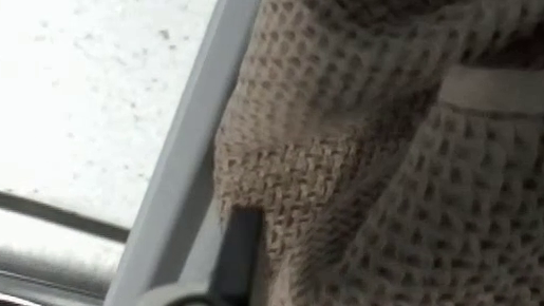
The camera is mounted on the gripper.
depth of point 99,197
It's roughly 26.2 centimeters from the lens.

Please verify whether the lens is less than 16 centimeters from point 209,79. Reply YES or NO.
NO

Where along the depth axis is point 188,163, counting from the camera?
Roughly 22.8 centimeters from the viewpoint.

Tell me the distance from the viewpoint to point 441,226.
Point 441,226 sits about 15.7 centimeters away.

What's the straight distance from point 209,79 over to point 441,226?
approx 8.5 centimeters

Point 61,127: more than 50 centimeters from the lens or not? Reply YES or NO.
NO

